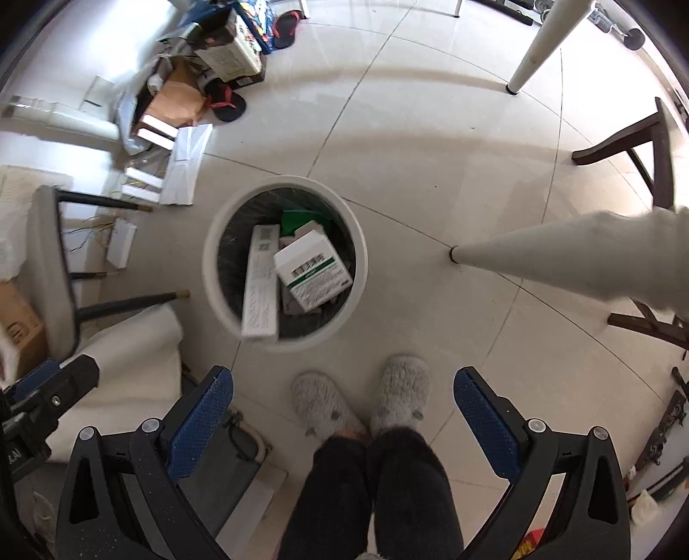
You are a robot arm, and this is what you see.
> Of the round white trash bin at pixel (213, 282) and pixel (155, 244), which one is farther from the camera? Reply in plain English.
Pixel (155, 244) lies farther out.
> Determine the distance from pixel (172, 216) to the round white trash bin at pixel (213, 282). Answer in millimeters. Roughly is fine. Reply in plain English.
It comes to 464 millimeters.
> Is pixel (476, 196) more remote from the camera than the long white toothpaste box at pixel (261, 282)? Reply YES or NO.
YES
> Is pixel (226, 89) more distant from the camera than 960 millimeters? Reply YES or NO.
NO
